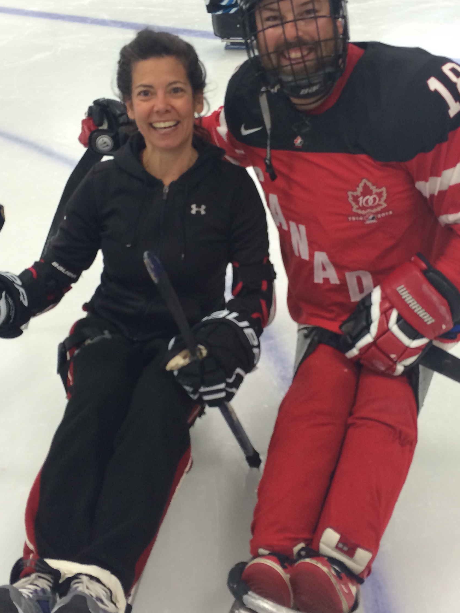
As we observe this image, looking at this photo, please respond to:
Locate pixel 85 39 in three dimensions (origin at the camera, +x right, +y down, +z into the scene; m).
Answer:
(-0.99, -1.83, 4.71)

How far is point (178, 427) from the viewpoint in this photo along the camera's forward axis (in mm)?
1167

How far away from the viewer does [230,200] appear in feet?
4.26

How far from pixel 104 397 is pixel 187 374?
5.6 inches

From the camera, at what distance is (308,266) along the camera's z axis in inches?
53.4

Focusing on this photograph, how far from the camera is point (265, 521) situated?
3.52 feet

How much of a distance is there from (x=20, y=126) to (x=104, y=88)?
0.62 m

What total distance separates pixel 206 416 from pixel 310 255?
469mm

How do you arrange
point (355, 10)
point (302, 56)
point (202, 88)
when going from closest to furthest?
point (302, 56)
point (202, 88)
point (355, 10)

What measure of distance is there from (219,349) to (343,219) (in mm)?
341

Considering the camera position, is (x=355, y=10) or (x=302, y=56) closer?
(x=302, y=56)

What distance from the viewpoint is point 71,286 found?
1.39m

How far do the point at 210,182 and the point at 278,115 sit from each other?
18 cm

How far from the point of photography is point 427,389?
1.35 metres

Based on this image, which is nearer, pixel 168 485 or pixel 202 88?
pixel 168 485

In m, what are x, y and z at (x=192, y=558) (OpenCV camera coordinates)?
(-0.07, 0.45, 1.25)

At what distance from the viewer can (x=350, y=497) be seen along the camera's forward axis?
1045mm

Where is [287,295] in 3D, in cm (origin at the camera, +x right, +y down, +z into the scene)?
(13, -3, 157)

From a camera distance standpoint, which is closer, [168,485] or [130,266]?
[168,485]

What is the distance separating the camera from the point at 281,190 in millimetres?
1303

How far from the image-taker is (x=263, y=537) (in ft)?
3.46

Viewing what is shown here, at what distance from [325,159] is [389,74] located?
18cm

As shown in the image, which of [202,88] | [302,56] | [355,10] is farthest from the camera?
[355,10]
